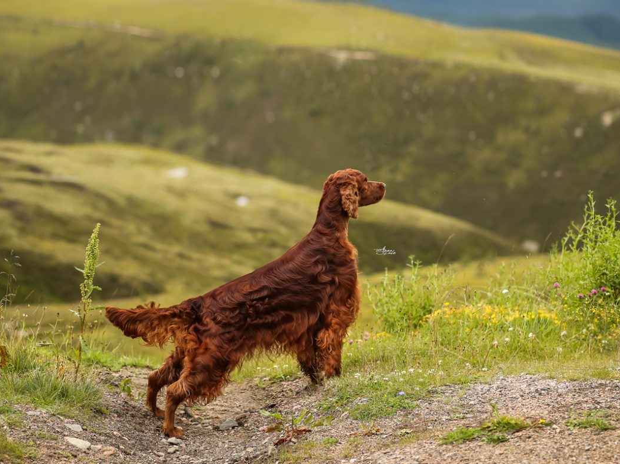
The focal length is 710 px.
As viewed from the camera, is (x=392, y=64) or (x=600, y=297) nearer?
(x=600, y=297)

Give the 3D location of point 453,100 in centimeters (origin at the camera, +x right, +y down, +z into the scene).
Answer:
(1493, -1364, 7336)

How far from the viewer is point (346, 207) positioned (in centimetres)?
749

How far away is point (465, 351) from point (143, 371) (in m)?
4.15

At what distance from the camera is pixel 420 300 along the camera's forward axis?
953 cm

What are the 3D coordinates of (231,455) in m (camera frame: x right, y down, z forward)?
(-0.72, 2.06, 6.50)

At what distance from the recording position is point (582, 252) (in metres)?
9.23

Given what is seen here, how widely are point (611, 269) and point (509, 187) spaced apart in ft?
193

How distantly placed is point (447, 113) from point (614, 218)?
66245mm

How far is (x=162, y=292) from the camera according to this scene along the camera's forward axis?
34947 mm

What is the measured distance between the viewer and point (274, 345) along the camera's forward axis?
737 centimetres

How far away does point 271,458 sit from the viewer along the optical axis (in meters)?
6.04

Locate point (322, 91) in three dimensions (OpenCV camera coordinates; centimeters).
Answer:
(140, -1586, 7956)

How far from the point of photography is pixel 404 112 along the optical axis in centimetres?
7368

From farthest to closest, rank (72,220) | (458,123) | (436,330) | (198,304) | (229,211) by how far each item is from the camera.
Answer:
(458,123) > (229,211) > (72,220) > (436,330) > (198,304)

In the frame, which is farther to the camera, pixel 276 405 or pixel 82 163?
pixel 82 163

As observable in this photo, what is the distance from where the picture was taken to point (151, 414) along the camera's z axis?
24.5ft

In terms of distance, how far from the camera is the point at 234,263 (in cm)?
4313

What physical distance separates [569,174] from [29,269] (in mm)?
48289

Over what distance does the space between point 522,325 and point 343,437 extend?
3.28m

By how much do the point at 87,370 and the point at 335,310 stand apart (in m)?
2.99

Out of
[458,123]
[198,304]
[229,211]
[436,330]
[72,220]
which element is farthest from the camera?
[458,123]

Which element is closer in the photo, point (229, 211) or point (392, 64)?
point (229, 211)
